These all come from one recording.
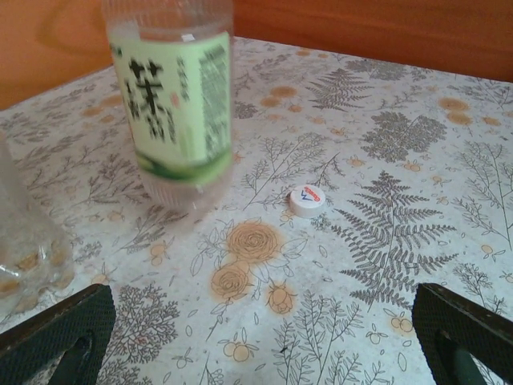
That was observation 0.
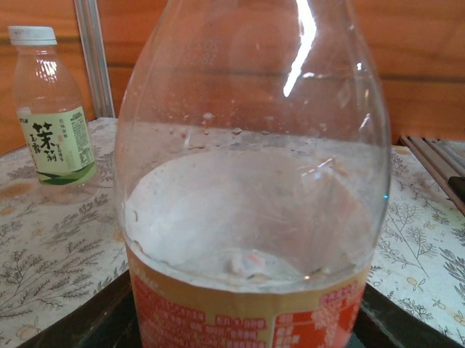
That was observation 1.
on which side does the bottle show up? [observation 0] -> Left
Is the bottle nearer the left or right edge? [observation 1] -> Left
